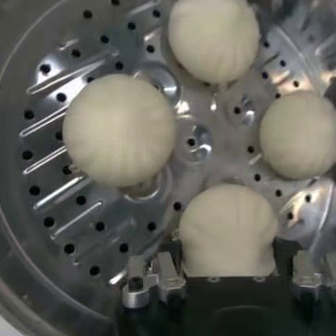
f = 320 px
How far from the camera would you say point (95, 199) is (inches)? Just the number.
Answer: 9.5
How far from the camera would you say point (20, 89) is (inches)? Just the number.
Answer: 9.4
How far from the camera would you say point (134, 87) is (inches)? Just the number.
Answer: 8.0
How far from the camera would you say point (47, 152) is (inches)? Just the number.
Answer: 9.4
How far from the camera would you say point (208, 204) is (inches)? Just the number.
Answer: 9.2
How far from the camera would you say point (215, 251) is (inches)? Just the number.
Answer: 8.8
